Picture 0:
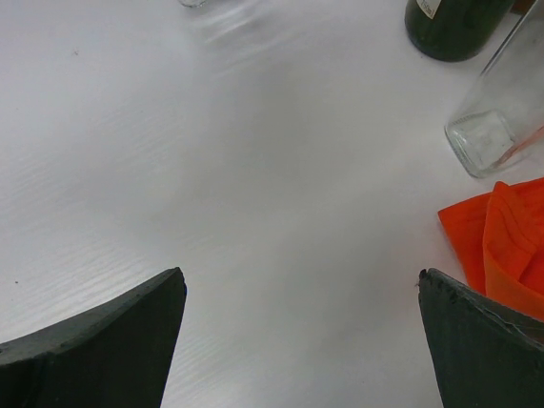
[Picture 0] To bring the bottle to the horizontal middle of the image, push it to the left.
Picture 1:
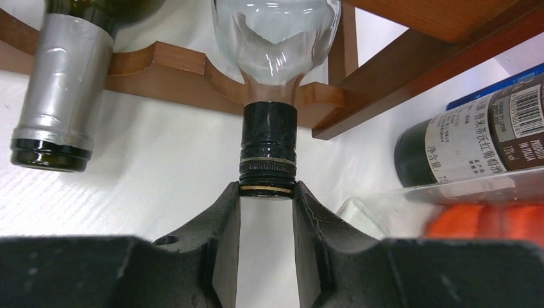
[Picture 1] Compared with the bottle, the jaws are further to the left in the image.
